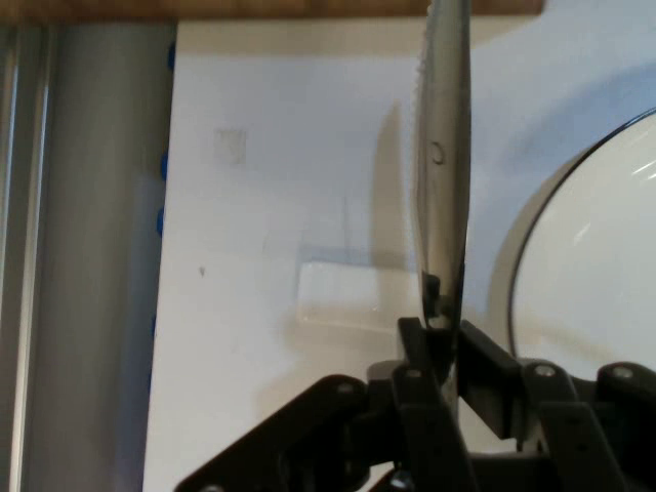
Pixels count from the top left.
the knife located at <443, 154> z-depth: 17 centimetres
